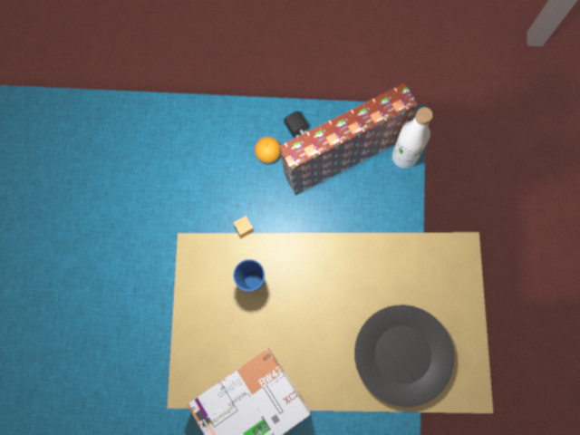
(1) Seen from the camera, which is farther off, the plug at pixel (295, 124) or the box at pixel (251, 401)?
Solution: the plug
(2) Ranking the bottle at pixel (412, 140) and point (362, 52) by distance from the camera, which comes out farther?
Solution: Looks like point (362, 52).
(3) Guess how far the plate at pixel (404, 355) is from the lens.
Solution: Estimated at 43.4 inches.
